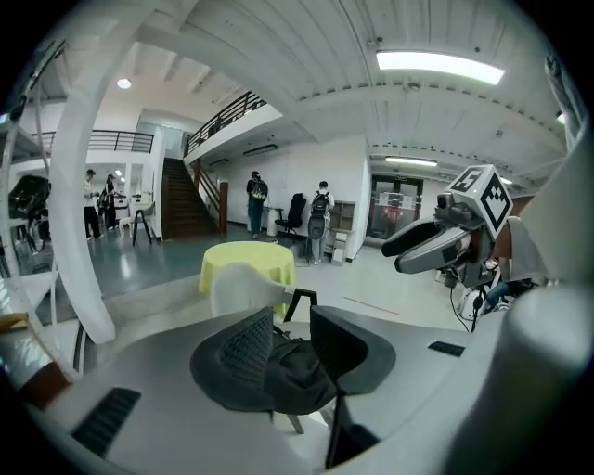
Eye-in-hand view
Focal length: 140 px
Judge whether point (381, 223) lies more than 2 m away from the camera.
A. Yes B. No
A
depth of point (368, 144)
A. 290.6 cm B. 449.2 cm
A
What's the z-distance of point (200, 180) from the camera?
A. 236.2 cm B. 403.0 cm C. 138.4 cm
B
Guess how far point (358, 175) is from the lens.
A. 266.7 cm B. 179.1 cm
A
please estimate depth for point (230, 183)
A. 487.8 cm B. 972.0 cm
A
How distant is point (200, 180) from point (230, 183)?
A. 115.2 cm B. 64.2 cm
A
